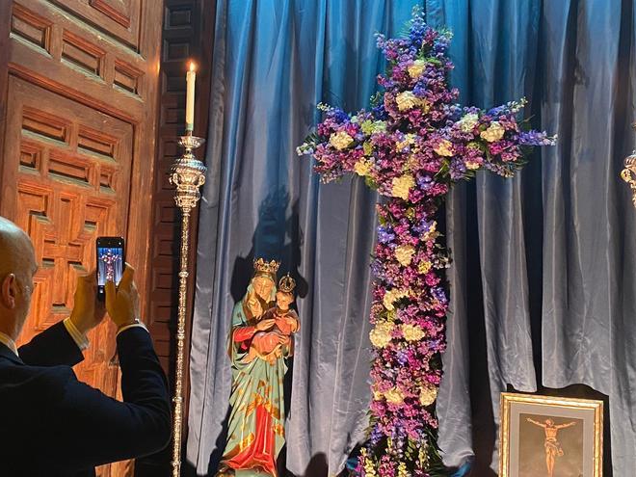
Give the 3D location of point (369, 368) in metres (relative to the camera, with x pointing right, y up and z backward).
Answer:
(0.24, -0.61, -3.09)

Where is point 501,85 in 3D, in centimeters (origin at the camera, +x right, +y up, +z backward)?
(84, 70, -305)

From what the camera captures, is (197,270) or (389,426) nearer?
(389,426)

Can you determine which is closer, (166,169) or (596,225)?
(596,225)

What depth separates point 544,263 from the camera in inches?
114

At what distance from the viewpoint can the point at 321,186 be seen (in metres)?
3.21

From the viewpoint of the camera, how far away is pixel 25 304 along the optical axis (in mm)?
1153

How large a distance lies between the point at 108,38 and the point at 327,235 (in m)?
1.35

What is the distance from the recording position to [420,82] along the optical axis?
271 cm

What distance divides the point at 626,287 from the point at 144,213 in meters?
2.15

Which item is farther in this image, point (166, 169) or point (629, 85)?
point (166, 169)

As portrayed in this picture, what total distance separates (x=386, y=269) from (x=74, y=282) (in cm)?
128

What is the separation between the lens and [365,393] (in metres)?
3.11

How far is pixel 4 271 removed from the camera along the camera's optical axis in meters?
1.10

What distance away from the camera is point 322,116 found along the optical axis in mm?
3256

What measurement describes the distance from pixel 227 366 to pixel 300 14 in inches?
72.4

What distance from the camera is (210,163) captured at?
3.40 metres

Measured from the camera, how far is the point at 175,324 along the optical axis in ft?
11.0

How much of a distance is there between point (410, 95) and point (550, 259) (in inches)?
37.3

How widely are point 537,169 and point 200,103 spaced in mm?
1704

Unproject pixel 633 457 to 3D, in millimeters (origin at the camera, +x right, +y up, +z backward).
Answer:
(1281, -890, -2736)
